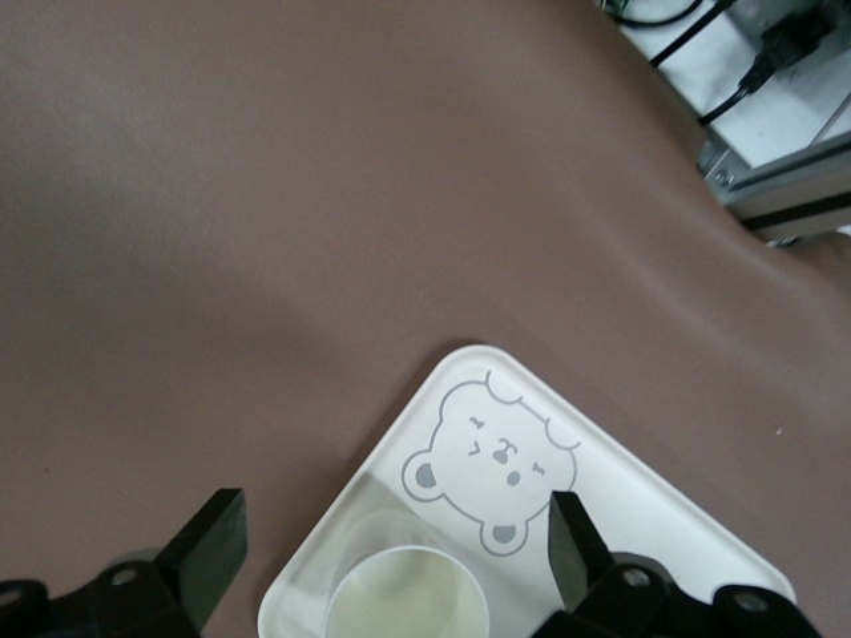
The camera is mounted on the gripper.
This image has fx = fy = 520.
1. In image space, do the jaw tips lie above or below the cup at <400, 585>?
The jaw tips appear above the cup at <400, 585> in the photo.
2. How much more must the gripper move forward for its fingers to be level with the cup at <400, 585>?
5.2 in from the fingertips.
